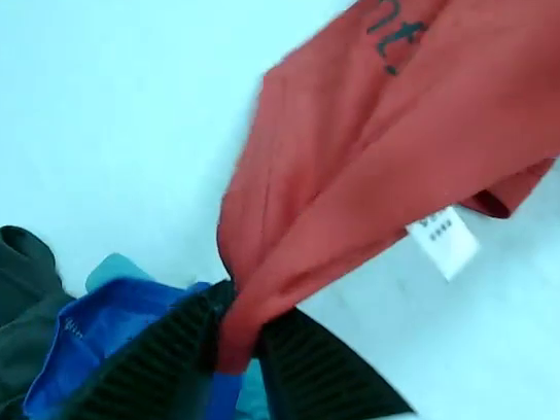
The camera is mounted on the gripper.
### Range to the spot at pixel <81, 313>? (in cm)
Approximately 26.2 cm

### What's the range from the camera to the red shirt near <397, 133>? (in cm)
Approximately 13.1 cm

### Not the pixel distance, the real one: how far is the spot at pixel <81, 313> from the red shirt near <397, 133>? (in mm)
Approximately 212 mm

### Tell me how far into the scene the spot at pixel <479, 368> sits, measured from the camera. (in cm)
Approximately 20.2 cm

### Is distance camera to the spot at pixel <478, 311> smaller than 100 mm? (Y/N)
N

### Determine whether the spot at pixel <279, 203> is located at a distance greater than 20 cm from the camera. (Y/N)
N

